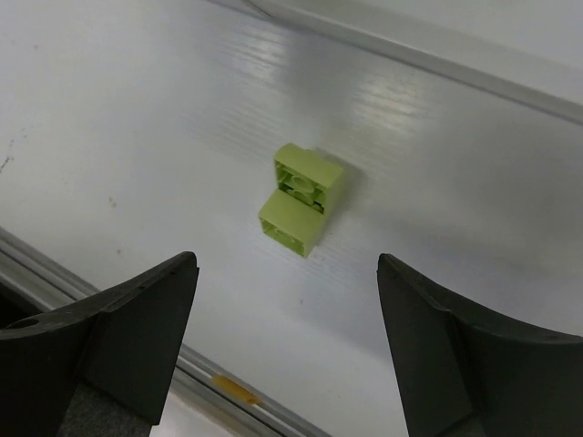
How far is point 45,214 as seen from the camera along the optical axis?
30.9cm

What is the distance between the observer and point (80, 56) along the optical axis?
0.850 feet

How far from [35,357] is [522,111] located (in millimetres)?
201

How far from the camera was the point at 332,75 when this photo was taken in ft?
0.65

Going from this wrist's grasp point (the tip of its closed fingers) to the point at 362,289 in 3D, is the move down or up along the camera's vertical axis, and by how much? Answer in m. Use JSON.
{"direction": "down", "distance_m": 0.026}

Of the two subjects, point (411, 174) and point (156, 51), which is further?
point (156, 51)

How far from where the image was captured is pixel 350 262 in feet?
0.72

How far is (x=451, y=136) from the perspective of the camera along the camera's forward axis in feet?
0.60

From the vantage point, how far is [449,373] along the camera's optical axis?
7.8cm

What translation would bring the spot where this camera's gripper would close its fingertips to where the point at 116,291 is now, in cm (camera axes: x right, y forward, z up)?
(-4.6, -4.9, -0.2)

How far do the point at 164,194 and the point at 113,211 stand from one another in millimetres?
55

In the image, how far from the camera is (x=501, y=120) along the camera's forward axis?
174mm

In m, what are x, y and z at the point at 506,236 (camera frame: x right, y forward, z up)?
(0.107, 0.184, -0.011)

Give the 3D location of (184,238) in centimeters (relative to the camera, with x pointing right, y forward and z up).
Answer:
(-8.4, 26.0, -1.7)

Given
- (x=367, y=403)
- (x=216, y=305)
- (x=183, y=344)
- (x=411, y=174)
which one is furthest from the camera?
(x=183, y=344)

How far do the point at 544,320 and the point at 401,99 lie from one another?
0.456 ft

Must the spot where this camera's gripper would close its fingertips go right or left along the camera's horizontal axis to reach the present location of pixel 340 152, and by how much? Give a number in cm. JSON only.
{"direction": "right", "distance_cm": 2.9}

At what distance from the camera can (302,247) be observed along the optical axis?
0.20 metres

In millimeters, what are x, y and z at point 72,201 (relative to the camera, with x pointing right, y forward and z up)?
(-189, 294, 12)

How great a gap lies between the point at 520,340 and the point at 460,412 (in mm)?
24

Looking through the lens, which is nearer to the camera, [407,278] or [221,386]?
[407,278]

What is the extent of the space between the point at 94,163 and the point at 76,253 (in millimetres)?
86

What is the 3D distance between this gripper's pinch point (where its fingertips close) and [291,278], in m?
0.09

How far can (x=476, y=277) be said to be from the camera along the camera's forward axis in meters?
0.19

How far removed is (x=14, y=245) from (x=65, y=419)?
34.6 centimetres

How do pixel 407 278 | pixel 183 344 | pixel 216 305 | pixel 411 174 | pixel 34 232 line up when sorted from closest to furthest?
pixel 407 278 → pixel 411 174 → pixel 216 305 → pixel 183 344 → pixel 34 232

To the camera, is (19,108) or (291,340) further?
(19,108)
